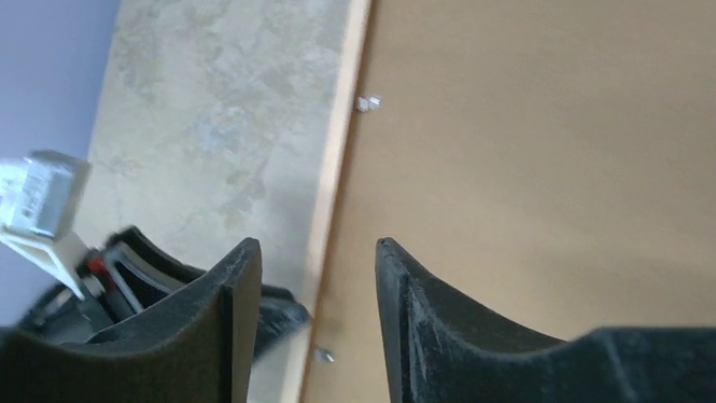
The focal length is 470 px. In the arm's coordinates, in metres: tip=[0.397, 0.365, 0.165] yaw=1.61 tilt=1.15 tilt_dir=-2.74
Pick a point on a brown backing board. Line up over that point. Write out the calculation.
Brown backing board: at (560, 151)
Spot straight below the gripper: (482, 251)
Error right in the image ≈ 0.043 m
Error up in the image ≈ 0.051 m
Image right, in the arm's axes = (cos(yaw), sin(yaw)) = (cos(1.61), sin(1.61)) = (-0.039, 0.999)
Image up, in the arm's axes = (-sin(yaw), cos(yaw)) = (-0.999, -0.039)
Move = error right · image right + error up · image up = 0.043 · (-0.039, 0.999) + 0.051 · (-0.999, -0.039) = (-0.053, 0.041) m
Goal = tip + move = (0.397, 0.365) + (-0.053, 0.041) = (0.344, 0.406) m
Length of the move = √((-0.053)² + 0.041²) = 0.067 m
Lined up to begin with (within 0.02 m)? 0.067 ≥ 0.02, so no
